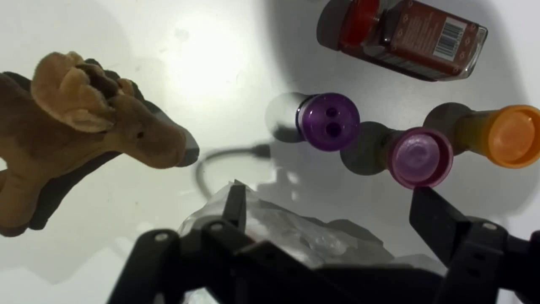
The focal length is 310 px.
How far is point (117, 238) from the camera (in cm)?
31.2
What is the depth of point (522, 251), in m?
0.11
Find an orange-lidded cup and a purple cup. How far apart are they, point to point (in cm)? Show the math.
Orange-lidded cup: at (512, 137), depth ≈ 25.0 cm
Purple cup: at (331, 120), depth ≈ 23.7 cm
Offset across the image ≈ 15.0 cm
Depth offset = 25.0 − 23.7 = 1.3 cm
Distance = √(offset across the image² + depth offset²) = √(15.0² + 1.3²) = 15.1 cm
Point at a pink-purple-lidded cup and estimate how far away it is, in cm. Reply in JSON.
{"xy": [417, 157], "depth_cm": 25.6}
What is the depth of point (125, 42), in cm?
27.8
